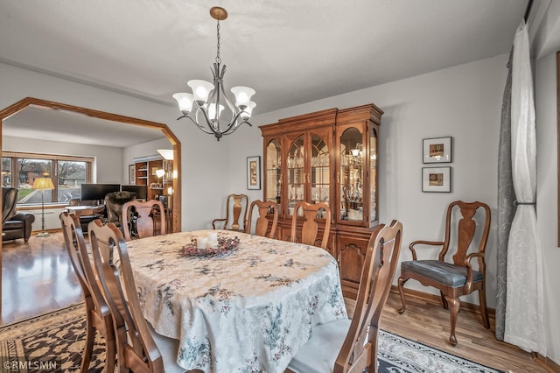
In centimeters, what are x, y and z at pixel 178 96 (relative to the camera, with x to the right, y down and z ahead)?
(-83, -73, 204)

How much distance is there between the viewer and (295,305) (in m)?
1.21

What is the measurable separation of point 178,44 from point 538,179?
3131 mm

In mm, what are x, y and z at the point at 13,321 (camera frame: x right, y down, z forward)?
(-2534, 1286, 2385)

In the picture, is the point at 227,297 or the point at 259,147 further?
the point at 259,147

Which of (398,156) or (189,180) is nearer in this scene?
(398,156)

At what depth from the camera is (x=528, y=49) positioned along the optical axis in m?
1.85

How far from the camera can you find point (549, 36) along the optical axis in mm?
1673

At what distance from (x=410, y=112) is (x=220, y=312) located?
116 inches

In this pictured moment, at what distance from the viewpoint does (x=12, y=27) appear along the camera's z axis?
76.9 inches

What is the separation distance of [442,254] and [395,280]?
686 millimetres

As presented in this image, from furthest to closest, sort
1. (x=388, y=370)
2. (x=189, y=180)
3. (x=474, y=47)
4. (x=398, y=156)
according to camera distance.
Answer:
(x=189, y=180)
(x=398, y=156)
(x=474, y=47)
(x=388, y=370)

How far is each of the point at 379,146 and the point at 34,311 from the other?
13.8ft

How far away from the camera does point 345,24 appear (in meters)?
1.95

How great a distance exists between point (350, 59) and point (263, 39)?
35.9 inches

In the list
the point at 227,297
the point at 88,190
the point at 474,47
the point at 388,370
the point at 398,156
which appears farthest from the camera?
the point at 88,190

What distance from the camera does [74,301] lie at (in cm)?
283

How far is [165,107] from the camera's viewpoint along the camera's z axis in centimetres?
374

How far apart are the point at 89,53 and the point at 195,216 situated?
2499mm

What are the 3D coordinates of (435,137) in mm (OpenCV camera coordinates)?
(1726, -540, 2787)

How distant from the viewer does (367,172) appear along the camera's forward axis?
287 cm

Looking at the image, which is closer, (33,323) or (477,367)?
(477,367)

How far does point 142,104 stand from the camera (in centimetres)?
348
